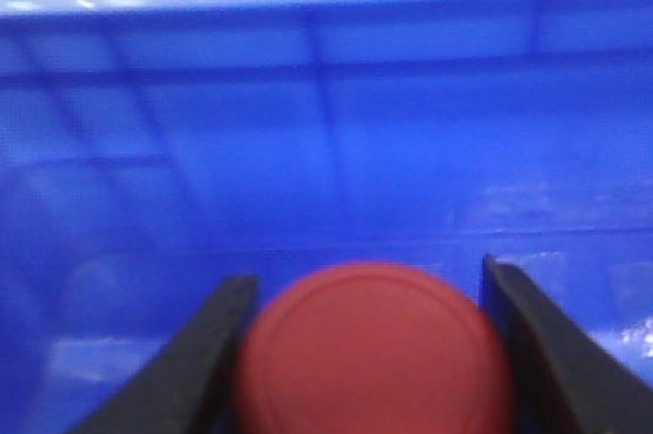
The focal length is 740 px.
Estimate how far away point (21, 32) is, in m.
0.236
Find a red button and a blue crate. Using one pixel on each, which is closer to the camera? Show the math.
Red button: pixel (371, 392), depth ≈ 9.2 cm
Blue crate: pixel (617, 121), depth ≈ 27.1 cm
Comparison: 9.2 < 27.1
Closer to the camera: red button
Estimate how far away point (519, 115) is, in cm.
26.7
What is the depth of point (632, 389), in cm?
7.9
